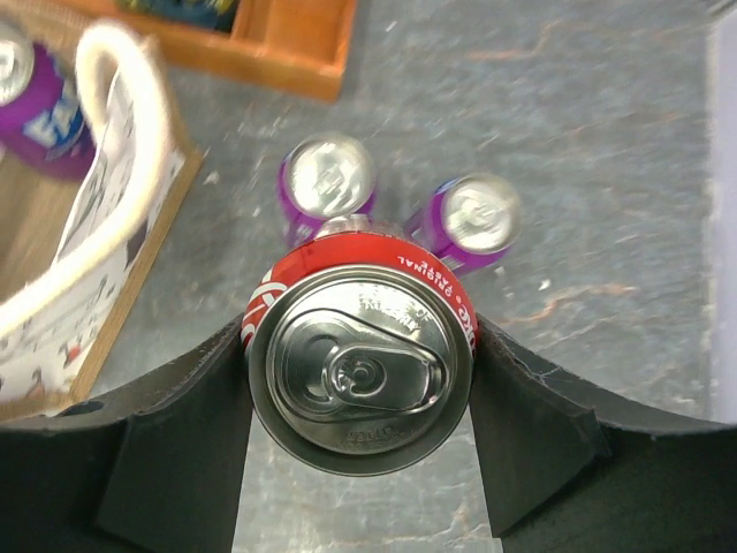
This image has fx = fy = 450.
Input: Please tell me whether the red soda can near (361, 369) or the surface at (585, 343) is farther from the camera.
a. the red soda can near (361, 369)
b. the surface at (585, 343)
Output: b
Input: What is the direct line distance between the red soda can near (361, 369) and the surface at (115, 165)?
a. 29.3 centimetres
b. 18.2 centimetres
c. 47.1 centimetres
Output: b
Input: How far does the surface at (366, 317) lie from the point of view of this shot?
a. 7.0 centimetres
b. 17.5 centimetres
c. 11.0 centimetres
d. 4.4 centimetres
Output: c
